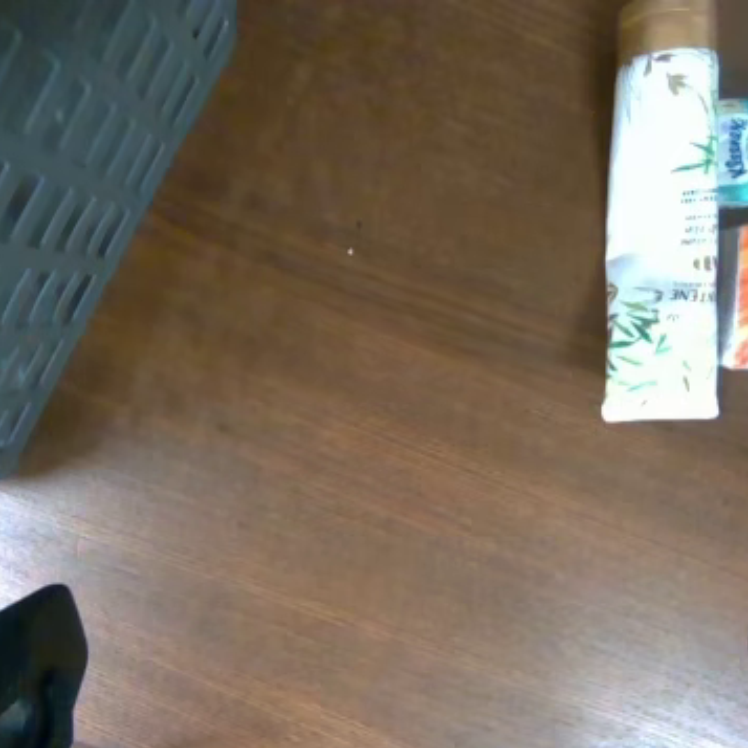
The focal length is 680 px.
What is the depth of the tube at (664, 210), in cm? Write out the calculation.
Real size ≈ 5.2 cm
Endpoints: (608, 210), (717, 210)
Size in pixels = 717 − 608 = 109 px
Depth = focal length × real size ÷ size in pixels = 680 × 5.2 ÷ 109 = 32.4 cm
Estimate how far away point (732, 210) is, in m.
0.371
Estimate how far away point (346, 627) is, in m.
0.386
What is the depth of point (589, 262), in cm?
37.4
